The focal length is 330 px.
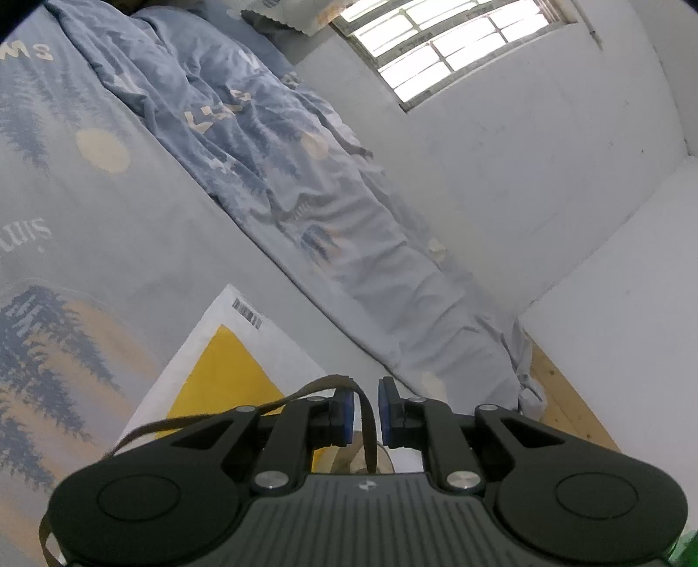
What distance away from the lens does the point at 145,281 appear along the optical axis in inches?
8.89

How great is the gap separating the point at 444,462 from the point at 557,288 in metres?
1.79

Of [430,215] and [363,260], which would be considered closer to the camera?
[363,260]

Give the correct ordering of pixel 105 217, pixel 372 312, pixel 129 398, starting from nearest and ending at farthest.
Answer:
pixel 129 398
pixel 105 217
pixel 372 312

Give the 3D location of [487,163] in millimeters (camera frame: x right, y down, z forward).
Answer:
(525, -620, 1256)

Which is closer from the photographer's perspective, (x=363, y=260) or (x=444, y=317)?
(x=363, y=260)

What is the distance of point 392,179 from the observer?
1.23 meters

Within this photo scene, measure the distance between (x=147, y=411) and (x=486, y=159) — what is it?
1.45 metres

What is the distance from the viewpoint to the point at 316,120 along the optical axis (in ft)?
2.56

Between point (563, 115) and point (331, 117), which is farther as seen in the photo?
point (563, 115)

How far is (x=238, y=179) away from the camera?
1.776 ft

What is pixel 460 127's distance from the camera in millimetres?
1174

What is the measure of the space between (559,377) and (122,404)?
1.42 meters

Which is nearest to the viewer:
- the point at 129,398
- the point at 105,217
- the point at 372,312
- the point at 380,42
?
the point at 129,398

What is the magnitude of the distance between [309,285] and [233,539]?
53.1cm

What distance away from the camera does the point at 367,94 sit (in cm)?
107.6

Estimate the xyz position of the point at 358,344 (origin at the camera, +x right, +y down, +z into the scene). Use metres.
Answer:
(-0.014, 0.072, 0.605)

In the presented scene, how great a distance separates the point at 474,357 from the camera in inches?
37.38

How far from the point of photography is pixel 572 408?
1037 mm

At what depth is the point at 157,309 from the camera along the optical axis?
0.22 meters

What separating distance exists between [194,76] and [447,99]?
38.53 inches

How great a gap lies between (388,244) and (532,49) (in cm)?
125.3

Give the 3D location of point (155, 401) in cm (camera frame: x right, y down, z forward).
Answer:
(-11.8, 5.3, 14.9)
